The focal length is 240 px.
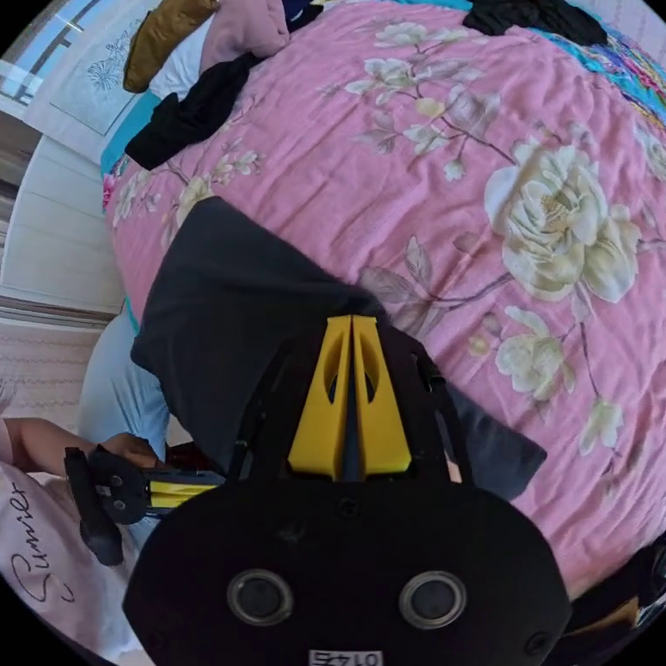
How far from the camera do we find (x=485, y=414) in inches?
5.66

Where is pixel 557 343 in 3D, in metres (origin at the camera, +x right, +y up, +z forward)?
(0.165, -0.011, 0.129)

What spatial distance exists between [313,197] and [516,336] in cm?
21.0

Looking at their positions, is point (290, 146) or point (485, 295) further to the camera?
point (290, 146)

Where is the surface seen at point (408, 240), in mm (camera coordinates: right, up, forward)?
(60, 74, 176)

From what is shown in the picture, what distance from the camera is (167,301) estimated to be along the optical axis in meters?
0.219

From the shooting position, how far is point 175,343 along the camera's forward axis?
227 mm

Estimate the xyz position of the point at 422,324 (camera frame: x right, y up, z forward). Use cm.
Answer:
(6.5, 0.6, 16.8)

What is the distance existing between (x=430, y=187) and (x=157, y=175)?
0.430m

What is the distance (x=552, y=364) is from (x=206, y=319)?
29.5 cm

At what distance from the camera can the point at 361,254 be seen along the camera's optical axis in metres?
0.187

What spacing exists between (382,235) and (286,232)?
0.089 m

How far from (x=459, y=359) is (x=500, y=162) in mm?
185

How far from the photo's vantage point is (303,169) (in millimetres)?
209

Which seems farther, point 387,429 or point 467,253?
point 467,253

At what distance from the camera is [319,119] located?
0.675 feet

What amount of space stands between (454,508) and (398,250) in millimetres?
174

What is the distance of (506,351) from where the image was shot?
0.145 metres

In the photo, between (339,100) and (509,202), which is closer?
(509,202)

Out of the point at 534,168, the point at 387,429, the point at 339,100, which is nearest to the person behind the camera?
the point at 387,429

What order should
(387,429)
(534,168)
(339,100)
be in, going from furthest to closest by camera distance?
(339,100) > (534,168) > (387,429)

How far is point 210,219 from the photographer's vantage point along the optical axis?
200mm

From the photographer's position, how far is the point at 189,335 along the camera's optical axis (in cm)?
22.1
